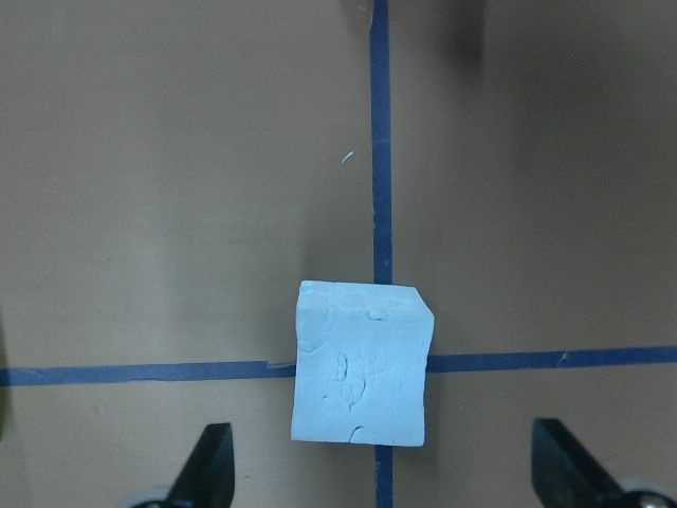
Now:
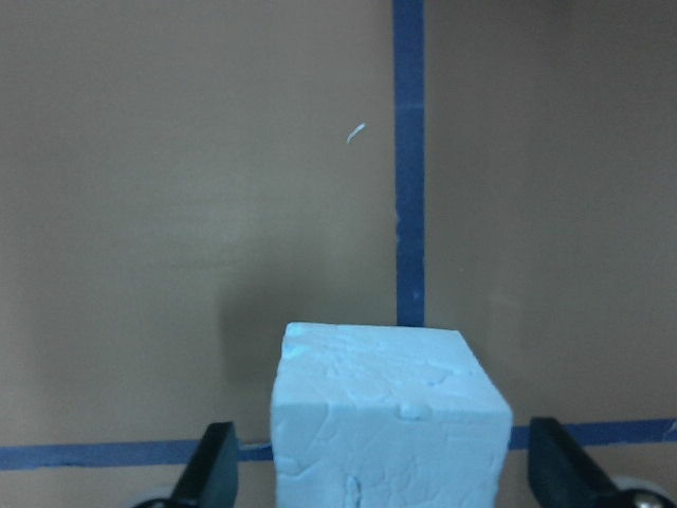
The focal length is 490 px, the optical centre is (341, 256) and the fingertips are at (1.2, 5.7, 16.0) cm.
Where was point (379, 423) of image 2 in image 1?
[357, 322]
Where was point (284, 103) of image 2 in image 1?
[302, 138]
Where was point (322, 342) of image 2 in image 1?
[325, 289]
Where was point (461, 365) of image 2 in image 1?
[411, 300]
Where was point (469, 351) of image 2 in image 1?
[418, 296]
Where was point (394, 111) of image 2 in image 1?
[371, 144]
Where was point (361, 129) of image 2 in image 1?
[351, 155]
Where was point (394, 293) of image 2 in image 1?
[372, 262]
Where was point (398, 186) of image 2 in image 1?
[374, 192]
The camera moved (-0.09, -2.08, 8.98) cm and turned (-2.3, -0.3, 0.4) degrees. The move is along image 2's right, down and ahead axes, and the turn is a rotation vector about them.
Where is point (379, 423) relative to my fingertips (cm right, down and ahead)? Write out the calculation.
In image 1: (357, 322)
Lens distortion: small
Corrected for the turn = (357, 322) rotated by (2.3, 0.3, -0.4) degrees = (360, 302)
Shift in y = 302 - 423 = -121 px
Pixels from centre = 302 - 256 = 46 px
Depth = (focal length * move down - pixels from centre * move ahead) / shift = (490 * (-2.08) - 46 * 8.98) / (-121) = (-1019.2 - 413.08) / (-121) = -1432.28 / (-121) = 11.8 cm
Right of the camera = (x - centre x) * depth / focal length = (379 - 341) * 11.8 / 490 = 0.9 cm
Down from the camera = (y - centre y) * depth / focal length = (423 - 256) * 11.8 / 490 = 4.0 cm
Offset = (right, down, depth) - fingertips = (0.9, 4.0, 11.8) - (1.2, 5.7, 16.0) = (-0.3, -1.7, -4.2) cm
Would the fingertips close on that exact spot? no
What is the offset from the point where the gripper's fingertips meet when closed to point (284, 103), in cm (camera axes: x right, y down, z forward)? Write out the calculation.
In image 1: (302, 138)
Lens distortion: small
Corrected for the turn = (302, 138) rotated by (2.3, 0.3, -0.4) degrees = (303, 117)
Shift in x = 303 - 284 = 19 px
Pixels from centre = 303 - 341 = -38 px
Depth = (focal length * move right - pixels from centre * move ahead) / shift = (490 * (-0.09) - (-38) * 8.98) / 19 = (-44.1 - (-341.24)) / 19 = 297.14 / 19 = 15.6 cm
Right of the camera = (x - centre x) * depth / focal length = (284 - 341) * 15.6 / 490 = -1.8 cm
Down from the camera = (y - centre y) * depth / focal length = (103 - 256) * 15.6 / 490 = -4.9 cm
Offset = (right, down, depth) - fingertips = (-1.8, -4.9, 15.6) - (1.2, 5.7, 16.0) = (-3.0, -10.6, -0.4) cm
Would the fingertips close on that exact spot? no
